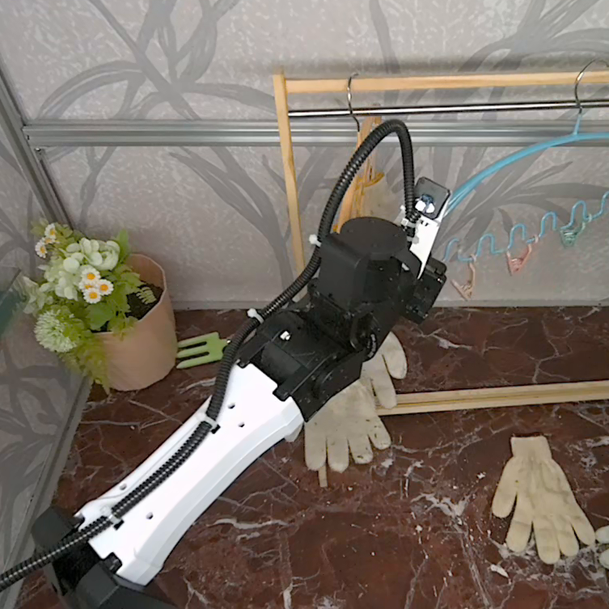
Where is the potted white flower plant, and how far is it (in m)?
(107, 306), 0.890 m
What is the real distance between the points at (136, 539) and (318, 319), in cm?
22.7
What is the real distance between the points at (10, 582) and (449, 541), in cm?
64.7
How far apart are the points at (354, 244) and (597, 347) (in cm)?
83.3
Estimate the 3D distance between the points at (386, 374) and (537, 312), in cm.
47.7
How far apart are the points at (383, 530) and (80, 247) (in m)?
0.61
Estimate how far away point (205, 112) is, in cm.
95.2
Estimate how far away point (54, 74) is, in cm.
90.3
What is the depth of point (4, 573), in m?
0.40
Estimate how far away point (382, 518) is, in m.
0.94
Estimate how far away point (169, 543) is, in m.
0.46
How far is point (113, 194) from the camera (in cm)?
106.6
